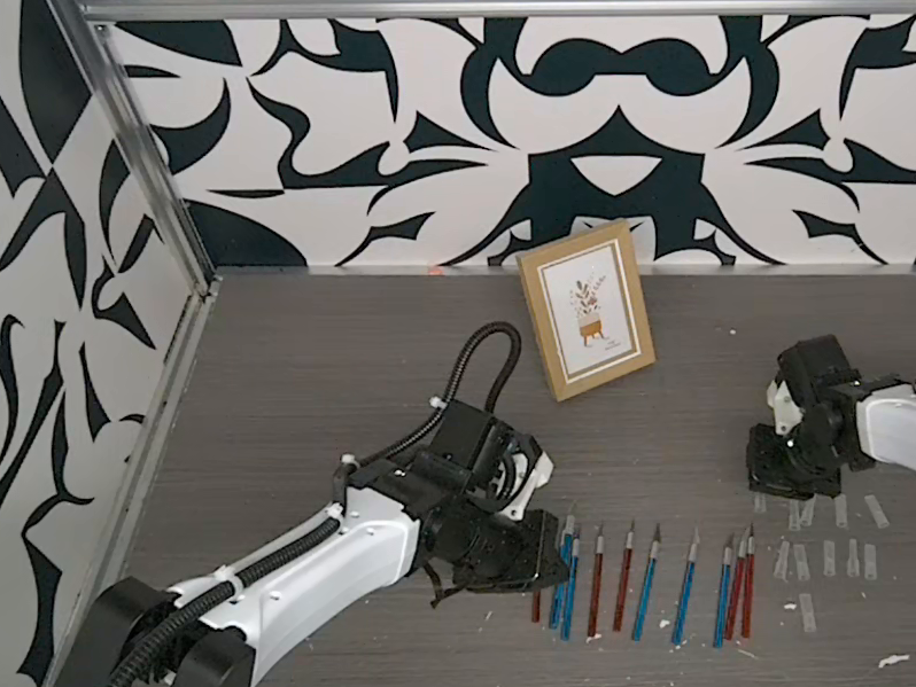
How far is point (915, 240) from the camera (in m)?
1.246
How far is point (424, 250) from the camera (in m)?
1.242
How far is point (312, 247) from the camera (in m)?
1.245
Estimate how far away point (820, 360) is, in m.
0.839
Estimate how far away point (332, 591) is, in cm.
54.5
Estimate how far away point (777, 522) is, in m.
0.985
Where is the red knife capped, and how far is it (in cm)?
(619, 607), 91.9 cm
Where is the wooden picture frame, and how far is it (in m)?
(584, 298), 1.062 m
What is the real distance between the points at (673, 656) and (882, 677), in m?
0.211
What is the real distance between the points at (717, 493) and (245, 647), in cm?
65.0
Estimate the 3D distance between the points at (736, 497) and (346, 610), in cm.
54.5
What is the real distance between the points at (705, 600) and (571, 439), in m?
0.255
